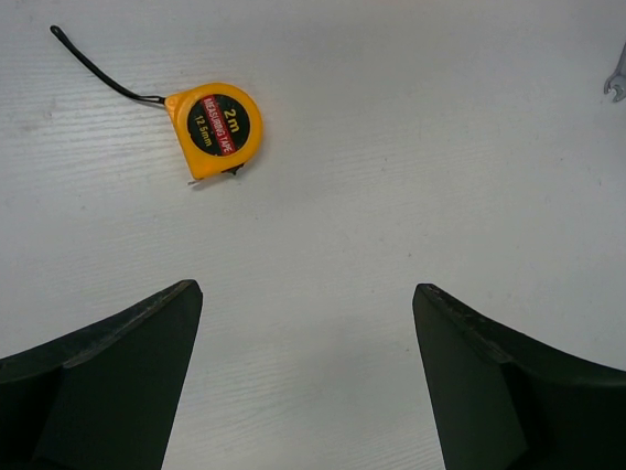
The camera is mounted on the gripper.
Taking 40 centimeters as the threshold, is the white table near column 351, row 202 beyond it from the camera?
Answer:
No.
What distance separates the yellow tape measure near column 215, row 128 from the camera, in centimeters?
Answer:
Around 28.0 centimeters.
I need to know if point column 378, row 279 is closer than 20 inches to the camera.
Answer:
Yes.
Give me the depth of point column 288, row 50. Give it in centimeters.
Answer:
Around 30.7 centimeters.
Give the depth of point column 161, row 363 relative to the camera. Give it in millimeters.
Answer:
Around 116 millimeters.
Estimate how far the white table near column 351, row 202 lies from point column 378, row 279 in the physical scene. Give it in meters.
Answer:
Around 0.061 meters.
